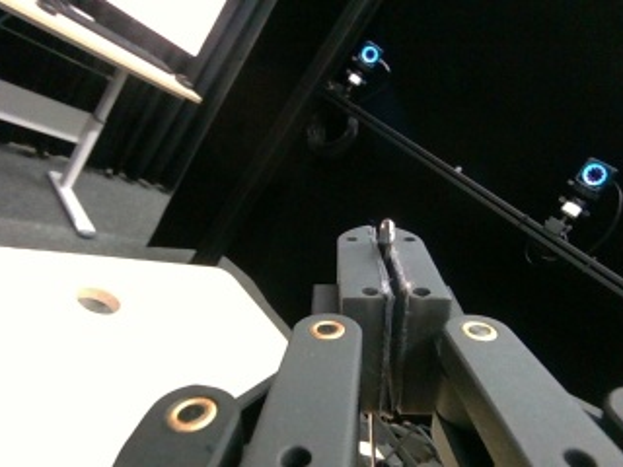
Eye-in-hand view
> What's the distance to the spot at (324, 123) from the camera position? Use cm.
roughly 169.7 cm
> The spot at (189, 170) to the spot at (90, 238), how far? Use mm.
roughly 591 mm
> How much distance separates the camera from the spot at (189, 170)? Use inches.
roughly 62.7 in
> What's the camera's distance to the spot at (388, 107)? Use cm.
roughly 152.2 cm
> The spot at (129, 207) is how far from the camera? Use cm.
roughly 230.0 cm
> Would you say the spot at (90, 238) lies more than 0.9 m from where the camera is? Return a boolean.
true
